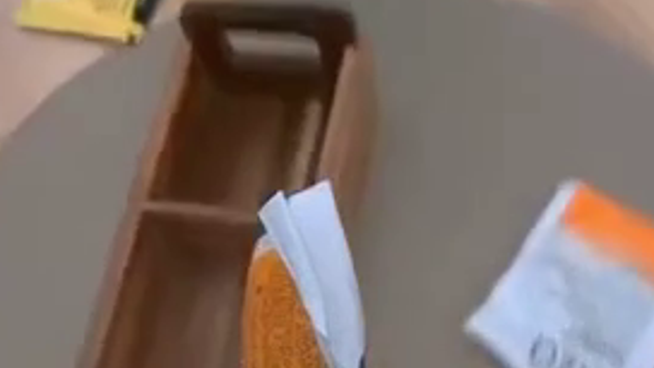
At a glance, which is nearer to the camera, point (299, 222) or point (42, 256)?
point (299, 222)

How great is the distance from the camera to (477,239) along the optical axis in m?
0.320

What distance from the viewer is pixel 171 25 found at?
0.394 m

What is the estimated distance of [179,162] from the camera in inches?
12.36

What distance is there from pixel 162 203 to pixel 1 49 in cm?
17.4

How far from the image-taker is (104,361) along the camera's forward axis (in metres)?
0.269

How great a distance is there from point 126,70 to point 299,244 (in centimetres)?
30.2

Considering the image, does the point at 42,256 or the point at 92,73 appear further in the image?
the point at 92,73

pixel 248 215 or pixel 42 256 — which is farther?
pixel 42 256

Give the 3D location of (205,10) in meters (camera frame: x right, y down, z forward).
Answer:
(-0.049, -0.067, 0.315)

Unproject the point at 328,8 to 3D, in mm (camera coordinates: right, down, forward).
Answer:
(0, -66, 307)

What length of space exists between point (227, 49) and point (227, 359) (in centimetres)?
12.9

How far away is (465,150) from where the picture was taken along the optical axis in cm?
34.0

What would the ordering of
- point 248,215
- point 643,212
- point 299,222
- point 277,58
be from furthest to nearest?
point 277,58
point 643,212
point 248,215
point 299,222

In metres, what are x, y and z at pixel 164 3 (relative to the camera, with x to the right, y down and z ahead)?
(-0.083, -0.090, 0.404)

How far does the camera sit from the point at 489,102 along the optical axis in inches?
13.76

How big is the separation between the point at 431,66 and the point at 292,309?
0.885 feet

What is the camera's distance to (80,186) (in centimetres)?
35.7

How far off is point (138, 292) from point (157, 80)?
12.8 centimetres

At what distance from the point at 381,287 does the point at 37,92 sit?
0.202m

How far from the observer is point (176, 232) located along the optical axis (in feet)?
0.988

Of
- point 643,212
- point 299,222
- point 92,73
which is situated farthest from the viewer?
point 92,73

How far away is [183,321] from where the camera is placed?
1.018 ft
